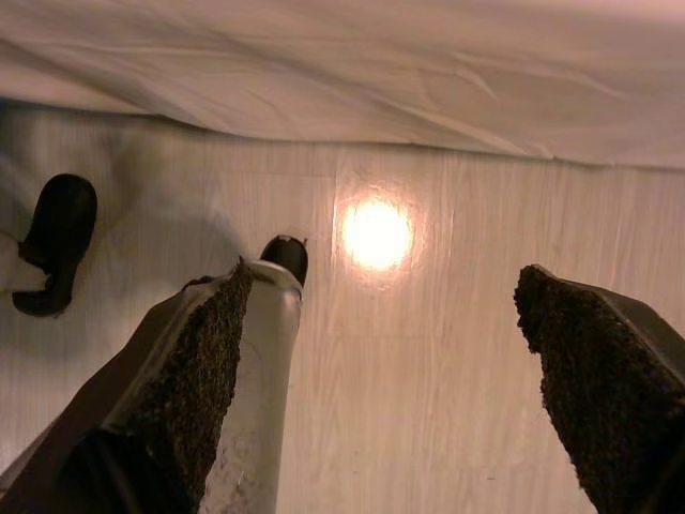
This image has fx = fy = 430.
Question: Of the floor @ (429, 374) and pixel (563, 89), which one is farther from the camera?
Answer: The floor @ (429, 374) is further away.

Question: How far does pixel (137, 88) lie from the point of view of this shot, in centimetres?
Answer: About 32.2 cm.

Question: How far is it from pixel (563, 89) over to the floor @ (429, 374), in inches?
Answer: That's roughly 20.4 in.

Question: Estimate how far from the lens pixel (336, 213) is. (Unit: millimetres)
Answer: Estimated at 653 mm.

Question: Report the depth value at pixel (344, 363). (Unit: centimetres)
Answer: 69.0 cm.

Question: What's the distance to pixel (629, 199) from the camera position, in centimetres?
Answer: Depth: 71.1 cm.

